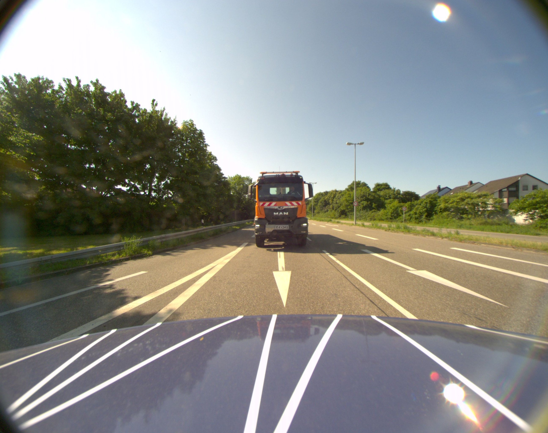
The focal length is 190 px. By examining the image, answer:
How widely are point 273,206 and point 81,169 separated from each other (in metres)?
14.6

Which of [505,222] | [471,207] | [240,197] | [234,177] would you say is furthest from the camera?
[234,177]

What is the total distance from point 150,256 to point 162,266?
1954mm

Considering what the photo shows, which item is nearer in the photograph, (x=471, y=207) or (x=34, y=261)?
(x=34, y=261)

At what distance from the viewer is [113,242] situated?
37.5ft

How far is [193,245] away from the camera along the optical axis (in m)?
11.1

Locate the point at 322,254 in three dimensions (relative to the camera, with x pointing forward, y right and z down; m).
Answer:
(7.90, 1.94, 1.48)

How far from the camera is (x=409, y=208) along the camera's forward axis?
34002 mm

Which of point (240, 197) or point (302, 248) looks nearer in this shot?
point (302, 248)

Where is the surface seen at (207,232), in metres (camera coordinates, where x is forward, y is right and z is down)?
(13.87, -4.88, 1.00)

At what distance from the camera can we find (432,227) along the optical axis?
23.0m

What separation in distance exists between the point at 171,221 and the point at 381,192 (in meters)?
60.4

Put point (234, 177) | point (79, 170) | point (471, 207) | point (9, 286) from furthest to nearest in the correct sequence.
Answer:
1. point (234, 177)
2. point (471, 207)
3. point (79, 170)
4. point (9, 286)

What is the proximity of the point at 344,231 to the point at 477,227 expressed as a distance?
13216mm

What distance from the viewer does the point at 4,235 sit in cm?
1383

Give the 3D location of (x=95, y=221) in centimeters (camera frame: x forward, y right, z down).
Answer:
(1610, -1507, 27)

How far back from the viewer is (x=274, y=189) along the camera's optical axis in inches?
392

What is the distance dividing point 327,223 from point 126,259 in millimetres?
26986

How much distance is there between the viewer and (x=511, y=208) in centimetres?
1917

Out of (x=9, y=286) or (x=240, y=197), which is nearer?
(x=9, y=286)

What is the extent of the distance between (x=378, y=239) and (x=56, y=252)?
16224 mm

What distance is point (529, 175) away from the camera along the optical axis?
4495 centimetres

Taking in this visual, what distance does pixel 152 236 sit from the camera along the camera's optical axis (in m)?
14.9
